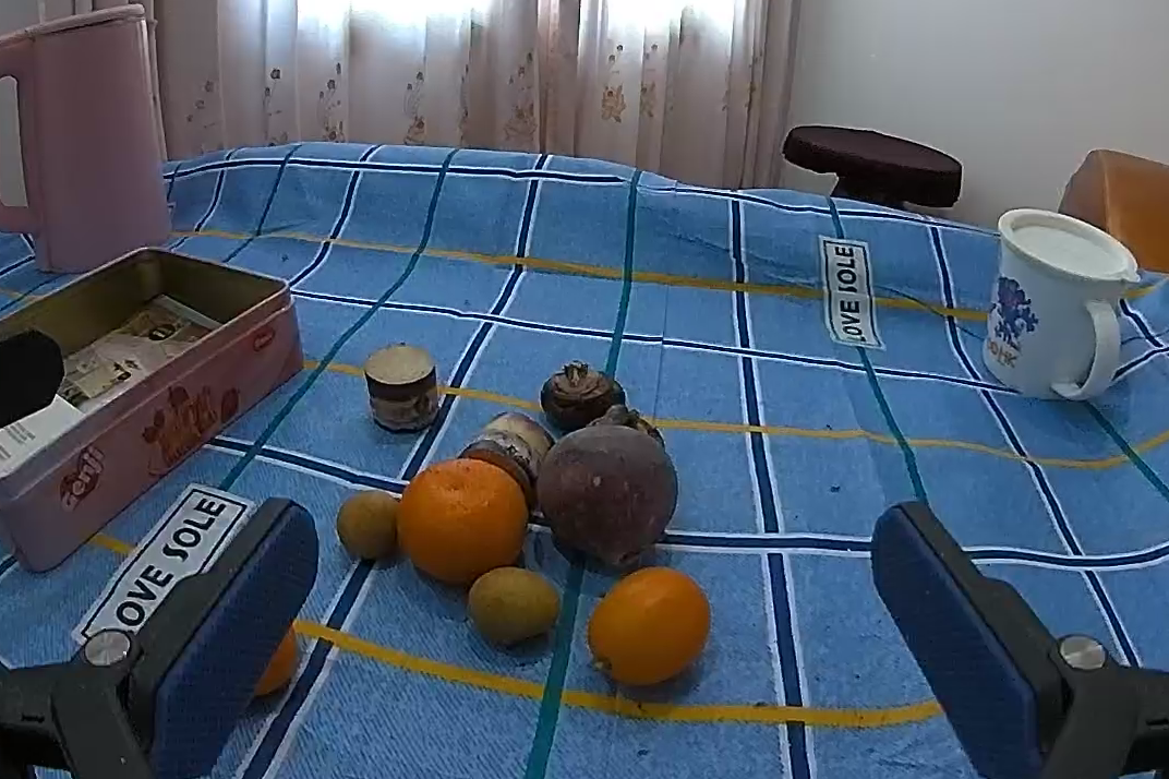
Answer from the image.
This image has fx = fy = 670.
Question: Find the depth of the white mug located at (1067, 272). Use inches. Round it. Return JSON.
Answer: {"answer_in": 12}

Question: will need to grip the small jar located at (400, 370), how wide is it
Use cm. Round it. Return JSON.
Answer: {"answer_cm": 3}

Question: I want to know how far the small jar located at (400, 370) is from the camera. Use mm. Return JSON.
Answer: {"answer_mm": 300}

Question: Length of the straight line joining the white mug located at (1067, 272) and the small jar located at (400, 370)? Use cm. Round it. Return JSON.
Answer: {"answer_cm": 36}

